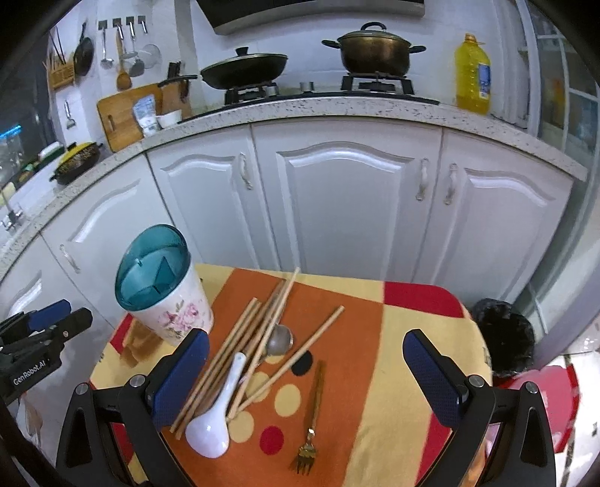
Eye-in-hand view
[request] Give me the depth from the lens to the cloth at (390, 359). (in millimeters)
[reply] About 258 millimeters
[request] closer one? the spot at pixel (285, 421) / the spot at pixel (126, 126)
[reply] The spot at pixel (285, 421)
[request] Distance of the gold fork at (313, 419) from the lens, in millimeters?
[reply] About 216 millimeters
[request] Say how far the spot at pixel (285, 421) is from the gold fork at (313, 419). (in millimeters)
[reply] About 31 millimeters
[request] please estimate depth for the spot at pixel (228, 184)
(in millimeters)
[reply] About 625 millimeters
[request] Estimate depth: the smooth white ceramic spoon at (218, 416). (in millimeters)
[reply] About 214 millimeters
